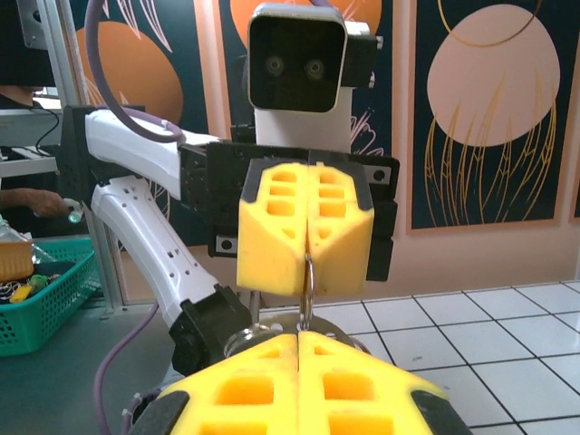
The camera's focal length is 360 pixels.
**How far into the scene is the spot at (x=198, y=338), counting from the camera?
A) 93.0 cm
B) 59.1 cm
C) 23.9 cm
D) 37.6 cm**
D

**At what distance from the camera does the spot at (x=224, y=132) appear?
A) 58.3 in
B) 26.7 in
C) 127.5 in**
B

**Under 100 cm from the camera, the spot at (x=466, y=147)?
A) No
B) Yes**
B

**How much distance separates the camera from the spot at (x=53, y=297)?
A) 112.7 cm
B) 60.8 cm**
B

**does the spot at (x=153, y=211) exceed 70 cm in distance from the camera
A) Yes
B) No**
B

